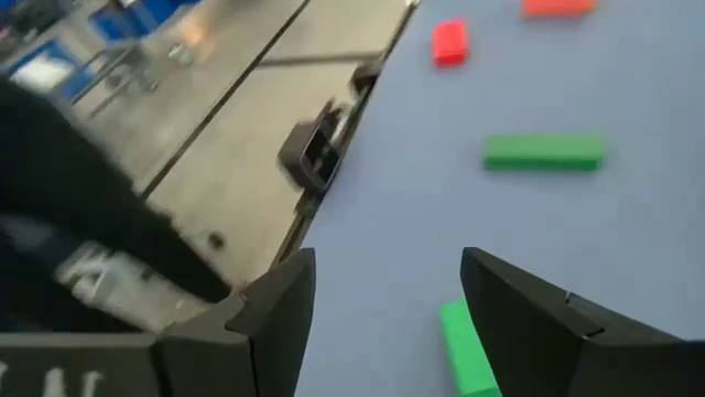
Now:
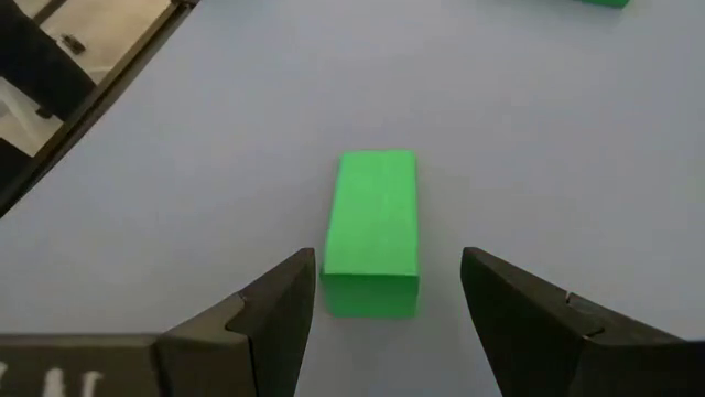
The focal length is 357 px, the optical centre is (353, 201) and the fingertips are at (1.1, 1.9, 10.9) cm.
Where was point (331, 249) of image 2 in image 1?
[459, 378]
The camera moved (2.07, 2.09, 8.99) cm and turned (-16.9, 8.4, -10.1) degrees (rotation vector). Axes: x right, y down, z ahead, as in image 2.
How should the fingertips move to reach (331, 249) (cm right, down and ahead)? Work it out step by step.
Same point in image 1: (459, 378)
Lens distortion: small
Corrected for the turn = (459, 378) rotated by (16.9, -8.4, 10.1) degrees = (377, 267)
Parallax in x = 377 − 331 = 46 px
Pixels from centre = 377 − 353 = 24 px
Depth = (focal length × move right − pixels from centre × move ahead) / parallax = (357 × 2.07 − 24 × 8.99) / 46 = (738.99 − 215.76) / 46 = 523.23 / 46 = 11.4 cm
Right of the camera = (x − centre x) × depth / focal length = (331 − 353) × 11.4 / 357 = -0.7 cm
Down from the camera = (y − centre y) × depth / focal length = (249 − 201) × 11.4 / 357 = 1.5 cm
Offset = (right, down, depth) − fingertips = (-0.7, 1.5, 11.4) − (1.1, 1.9, 10.9) = (-1.8, -0.4, 0.5) cm
Between the fingers? maybe
